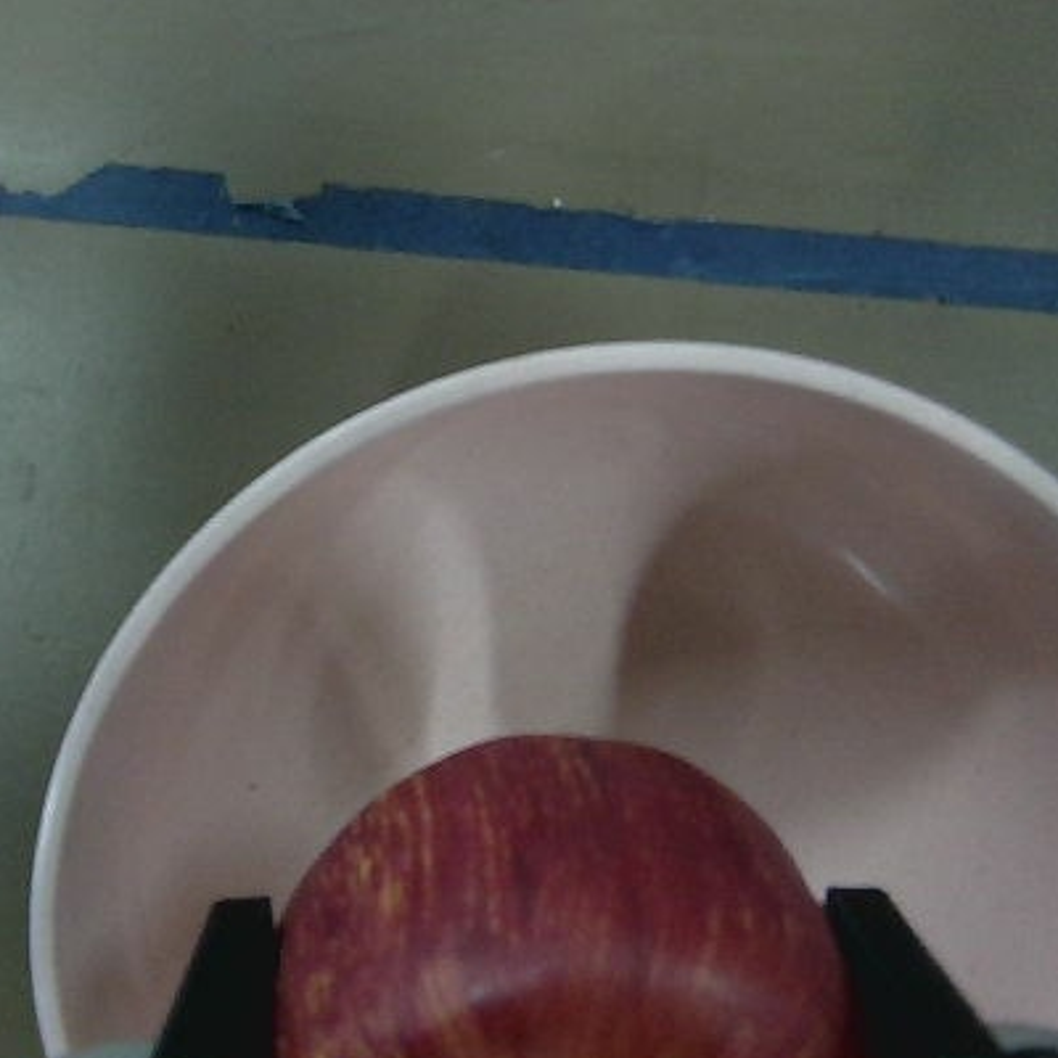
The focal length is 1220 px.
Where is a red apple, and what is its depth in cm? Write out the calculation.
Pixel: (556, 940)
Edges: (284, 937), (831, 937)
Span in pixels = 831 - 284 = 547 px
Actual span: about 5.9 cm
Distance = focal length * actual span / span in pixels = 1220 * 5.9 / 547 = 13.2 cm
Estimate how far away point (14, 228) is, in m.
0.203
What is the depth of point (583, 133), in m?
0.199
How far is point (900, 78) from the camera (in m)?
0.198
